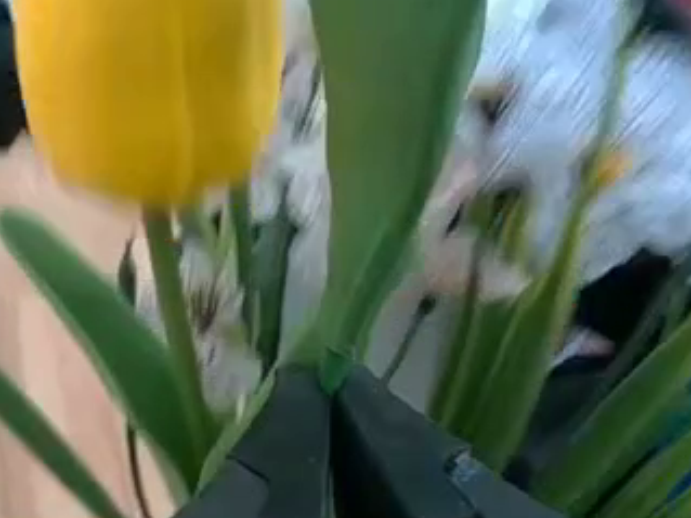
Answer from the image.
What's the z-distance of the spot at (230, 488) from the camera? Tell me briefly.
About 67 mm from the camera.
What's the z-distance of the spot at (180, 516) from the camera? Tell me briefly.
About 62 mm from the camera.
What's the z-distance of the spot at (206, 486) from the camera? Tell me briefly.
About 68 mm from the camera.
